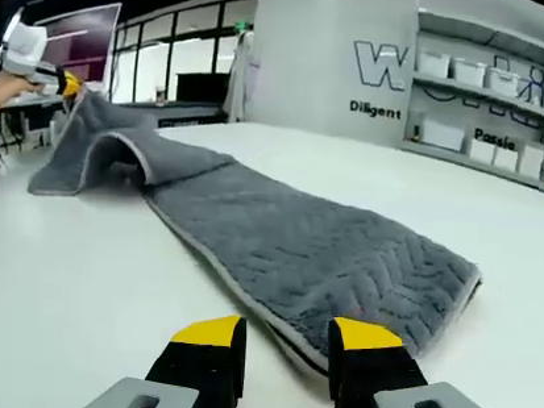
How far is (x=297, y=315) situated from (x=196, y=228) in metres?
0.127

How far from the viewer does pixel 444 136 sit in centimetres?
200.5

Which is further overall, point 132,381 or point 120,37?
point 120,37

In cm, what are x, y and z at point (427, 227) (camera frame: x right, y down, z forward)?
(19.5, 3.1, 31.2)

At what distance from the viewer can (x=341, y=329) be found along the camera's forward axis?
0.315 feet

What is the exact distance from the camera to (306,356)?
12.2 centimetres

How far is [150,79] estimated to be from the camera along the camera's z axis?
4416mm

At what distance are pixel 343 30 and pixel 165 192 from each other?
9.329 ft

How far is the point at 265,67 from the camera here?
2724 millimetres

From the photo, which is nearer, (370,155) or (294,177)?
(294,177)

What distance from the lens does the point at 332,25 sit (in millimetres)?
2362

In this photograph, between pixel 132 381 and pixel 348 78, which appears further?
pixel 348 78

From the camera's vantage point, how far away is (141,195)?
1.036ft

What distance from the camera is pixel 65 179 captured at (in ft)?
1.042

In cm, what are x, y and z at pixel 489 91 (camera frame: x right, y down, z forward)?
(165.4, -84.3, 151.4)

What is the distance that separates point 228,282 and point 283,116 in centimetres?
282.9

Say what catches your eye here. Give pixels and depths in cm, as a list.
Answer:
- white table (79, 298): 14.3 cm
- grey quilted towel (291, 245): 21.4 cm

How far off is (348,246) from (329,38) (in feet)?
9.347
